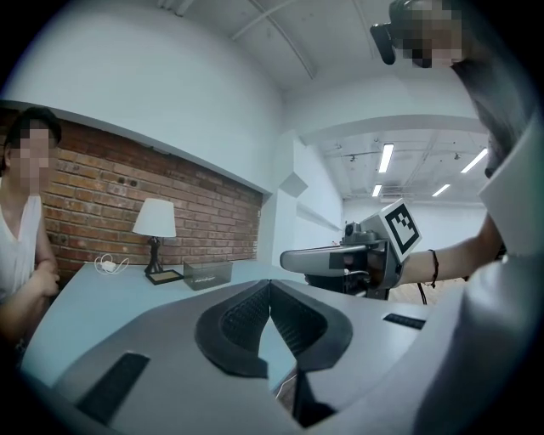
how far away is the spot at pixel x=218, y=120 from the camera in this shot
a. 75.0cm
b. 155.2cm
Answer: a.
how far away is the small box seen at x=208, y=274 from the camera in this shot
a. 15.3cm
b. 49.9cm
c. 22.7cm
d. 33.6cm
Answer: b.
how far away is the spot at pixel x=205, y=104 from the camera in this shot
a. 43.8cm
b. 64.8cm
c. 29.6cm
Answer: b.
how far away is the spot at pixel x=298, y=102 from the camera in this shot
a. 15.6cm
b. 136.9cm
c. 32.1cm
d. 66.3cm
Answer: b.
